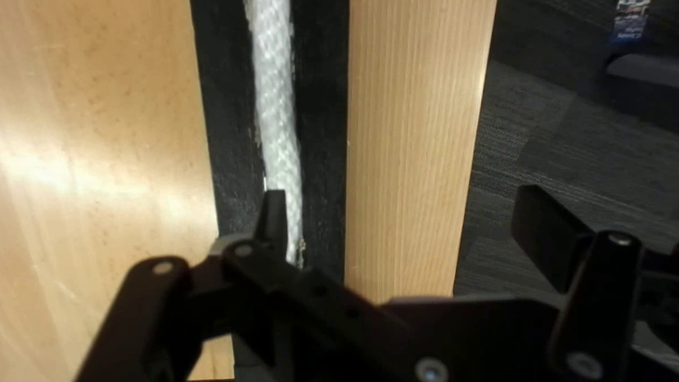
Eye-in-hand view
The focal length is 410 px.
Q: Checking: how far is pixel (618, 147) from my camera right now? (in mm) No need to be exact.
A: 1235
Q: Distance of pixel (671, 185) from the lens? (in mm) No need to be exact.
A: 1295
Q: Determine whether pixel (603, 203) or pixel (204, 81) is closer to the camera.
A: pixel (204, 81)
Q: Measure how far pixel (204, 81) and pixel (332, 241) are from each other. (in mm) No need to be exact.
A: 102
